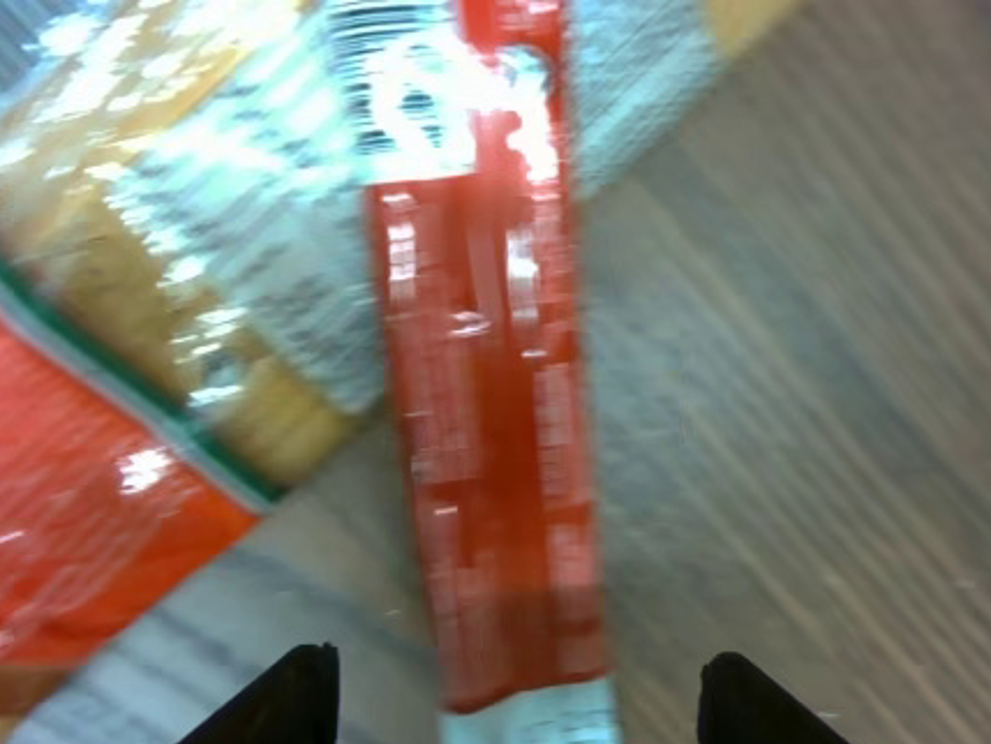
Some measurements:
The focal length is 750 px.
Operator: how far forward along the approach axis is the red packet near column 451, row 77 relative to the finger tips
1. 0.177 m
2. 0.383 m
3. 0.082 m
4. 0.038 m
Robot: 4
